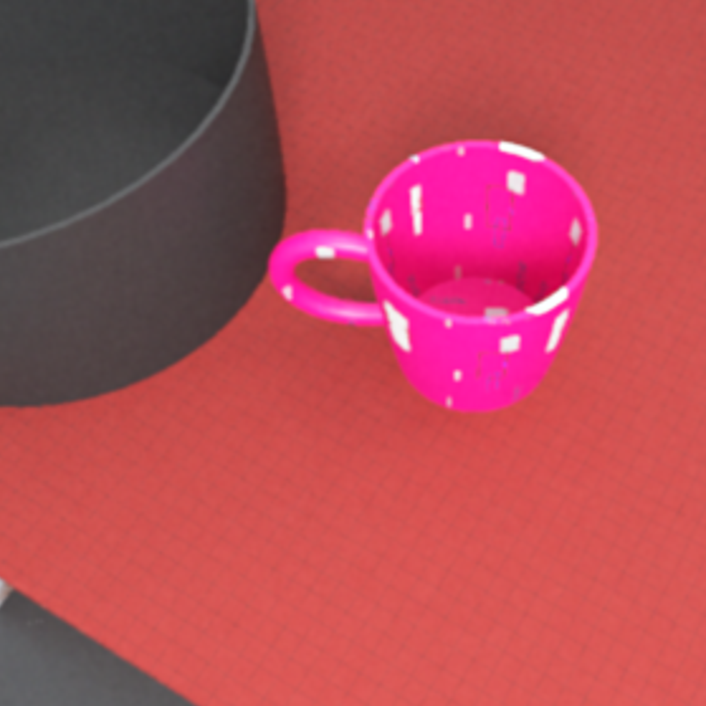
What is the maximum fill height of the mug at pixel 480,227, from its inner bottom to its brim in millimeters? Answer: 74 mm.
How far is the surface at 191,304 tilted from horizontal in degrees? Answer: 87°.
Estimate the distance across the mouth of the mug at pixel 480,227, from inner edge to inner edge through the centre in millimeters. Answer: 80 mm.
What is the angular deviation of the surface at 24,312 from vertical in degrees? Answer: 1°.
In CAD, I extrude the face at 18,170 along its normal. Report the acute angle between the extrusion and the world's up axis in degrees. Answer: 0°.
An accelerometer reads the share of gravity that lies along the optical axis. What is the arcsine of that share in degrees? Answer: 57°.
